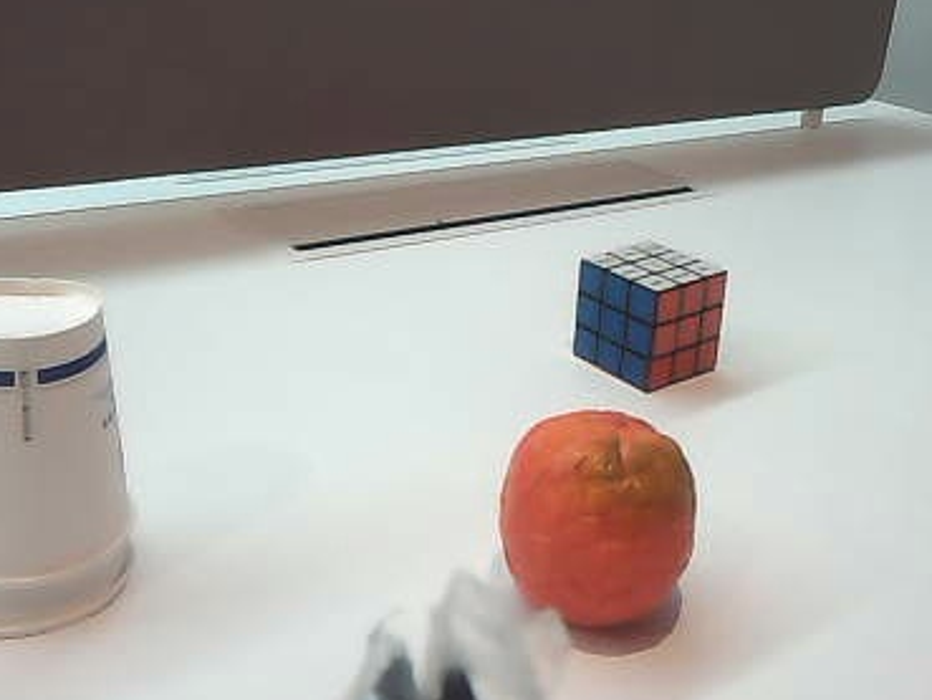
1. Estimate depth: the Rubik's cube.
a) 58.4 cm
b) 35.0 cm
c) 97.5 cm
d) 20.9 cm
a
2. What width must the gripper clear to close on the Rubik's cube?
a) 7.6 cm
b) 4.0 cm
a
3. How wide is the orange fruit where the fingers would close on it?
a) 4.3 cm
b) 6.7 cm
b
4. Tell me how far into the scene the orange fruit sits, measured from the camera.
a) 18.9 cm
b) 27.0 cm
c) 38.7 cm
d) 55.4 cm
c
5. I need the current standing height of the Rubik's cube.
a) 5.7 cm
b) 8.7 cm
a
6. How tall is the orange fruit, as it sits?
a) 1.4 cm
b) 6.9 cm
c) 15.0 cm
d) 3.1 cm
b
